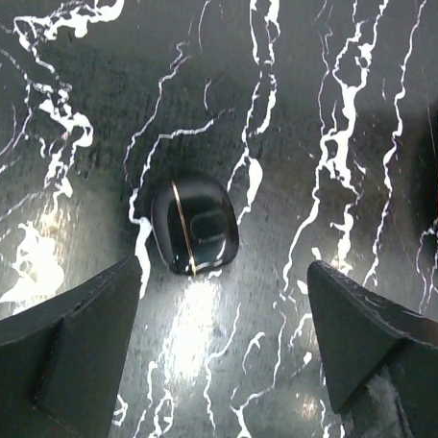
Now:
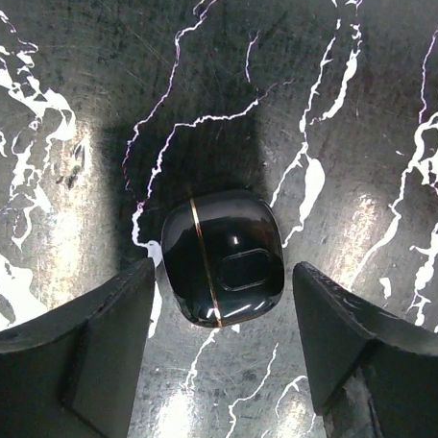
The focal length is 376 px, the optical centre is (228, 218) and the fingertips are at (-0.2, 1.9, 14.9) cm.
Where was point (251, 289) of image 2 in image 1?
[215, 242]
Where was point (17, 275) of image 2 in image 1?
[44, 244]
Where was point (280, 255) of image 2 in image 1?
[236, 226]
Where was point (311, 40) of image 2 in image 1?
[245, 84]
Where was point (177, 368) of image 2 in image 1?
[162, 324]
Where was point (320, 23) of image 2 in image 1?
[249, 74]
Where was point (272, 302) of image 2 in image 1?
[230, 253]
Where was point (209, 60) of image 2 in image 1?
[181, 95]
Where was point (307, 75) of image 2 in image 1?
[244, 105]
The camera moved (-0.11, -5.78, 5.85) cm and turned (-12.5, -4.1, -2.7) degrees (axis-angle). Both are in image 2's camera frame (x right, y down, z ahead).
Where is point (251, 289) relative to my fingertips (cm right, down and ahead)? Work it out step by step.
Same point in image 1: (215, 242)
Lens distortion: small
With the camera's turn undone = (215, 242) rotated by (12.5, 4.1, 2.7) degrees = (243, 159)
Shift in y = 159 - 289 = -130 px
Pixels from centre = 159 - 218 = -59 px
Depth = (focal length * move down - pixels from centre * move ahead) / shift = (376 * (-5.78) - (-59) * 5.85) / (-130) = (-2173.28 - (-345.15)) / (-130) = -1828.13 / (-130) = 14.1 cm
Right of the camera = (x - centre x) * depth / focal length = (251 - 228) * 14.1 / 376 = 0.9 cm
Down from the camera = (y - centre y) * depth / focal length = (289 - 218) * 14.1 / 376 = 2.7 cm
From the fingertips = (right, down, depth) - fingertips = (0.9, 2.7, 14.1) - (-0.2, 1.9, 14.9) = (1.1, 0.8, -0.8) cm
Is that point where the fingertips would close? yes
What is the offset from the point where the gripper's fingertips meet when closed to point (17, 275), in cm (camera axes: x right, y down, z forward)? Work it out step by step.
Same point in image 1: (44, 244)
Lens distortion: small
With the camera's turn undone = (44, 244) rotated by (12.5, 4.1, 2.7) degrees = (75, 154)
Shift in y = 154 - 275 = -121 px
Pixels from centre = 154 - 218 = -64 px
Depth = (focal length * move down - pixels from centre * move ahead) / shift = (376 * (-5.78) - (-64) * 5.85) / (-121) = (-2173.28 - (-374.4)) / (-121) = -1798.88 / (-121) = 14.9 cm
Right of the camera = (x - centre x) * depth / focal length = (17 - 228) * 14.9 / 376 = -8.4 cm
Down from the camera = (y - centre y) * depth / focal length = (275 - 218) * 14.9 / 376 = 2.3 cm
From the fingertips = (right, down, depth) - fingertips = (-8.4, 2.3, 14.9) - (-0.2, 1.9, 14.9) = (-8.2, 0.4, 0.0) cm
Is that point where the fingertips would close? no
